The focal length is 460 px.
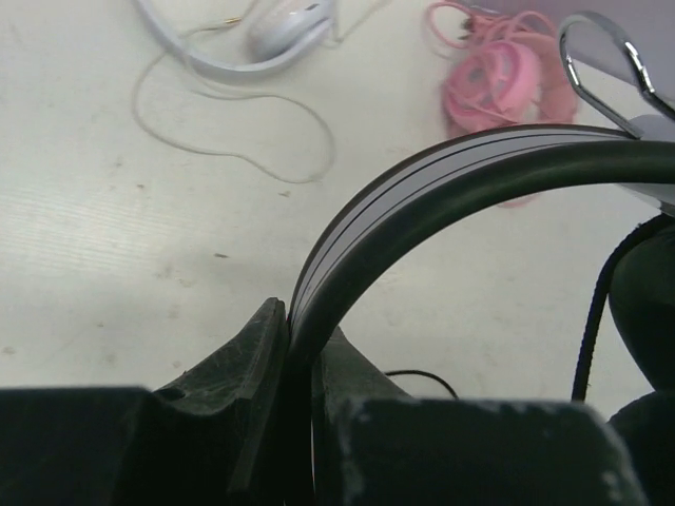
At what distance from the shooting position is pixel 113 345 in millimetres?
397

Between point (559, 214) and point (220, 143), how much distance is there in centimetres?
47.3

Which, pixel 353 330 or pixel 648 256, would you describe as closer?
pixel 648 256

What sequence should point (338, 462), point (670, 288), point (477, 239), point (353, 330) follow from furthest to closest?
point (477, 239) > point (353, 330) > point (670, 288) > point (338, 462)

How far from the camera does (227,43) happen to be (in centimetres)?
45.2

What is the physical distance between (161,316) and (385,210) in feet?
1.22

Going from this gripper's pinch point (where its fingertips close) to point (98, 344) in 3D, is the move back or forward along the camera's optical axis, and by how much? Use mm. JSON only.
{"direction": "forward", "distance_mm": 243}

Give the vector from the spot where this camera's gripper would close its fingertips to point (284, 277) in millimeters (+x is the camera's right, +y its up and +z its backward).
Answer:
(-43, -7, -320)

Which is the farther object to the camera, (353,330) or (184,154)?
(353,330)

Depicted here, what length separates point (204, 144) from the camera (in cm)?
43.8

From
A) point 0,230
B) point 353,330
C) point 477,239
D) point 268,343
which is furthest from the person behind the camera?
point 477,239

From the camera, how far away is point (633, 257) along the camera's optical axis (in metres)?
0.13

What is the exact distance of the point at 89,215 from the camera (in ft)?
1.29

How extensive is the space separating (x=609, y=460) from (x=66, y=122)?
0.46 metres

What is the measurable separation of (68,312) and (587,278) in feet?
2.17

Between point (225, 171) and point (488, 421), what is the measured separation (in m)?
0.44

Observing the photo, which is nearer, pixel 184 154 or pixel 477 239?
pixel 184 154

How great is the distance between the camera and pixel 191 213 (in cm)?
43.1

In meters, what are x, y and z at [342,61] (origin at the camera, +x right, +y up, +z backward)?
(0.005, 0.212, -0.508)

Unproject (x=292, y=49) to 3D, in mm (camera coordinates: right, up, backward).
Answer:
(-42, 188, -420)

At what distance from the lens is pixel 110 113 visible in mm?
402

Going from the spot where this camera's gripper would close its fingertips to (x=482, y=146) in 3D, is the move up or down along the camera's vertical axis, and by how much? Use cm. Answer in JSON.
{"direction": "up", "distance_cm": 4.1}

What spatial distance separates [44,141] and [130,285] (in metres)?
0.14

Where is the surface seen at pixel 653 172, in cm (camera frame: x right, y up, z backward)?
(5.7, 1.4, -8.4)

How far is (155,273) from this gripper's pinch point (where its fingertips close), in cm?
30.9

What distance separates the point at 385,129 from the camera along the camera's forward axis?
20.84 inches

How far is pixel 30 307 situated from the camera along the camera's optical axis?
0.37m
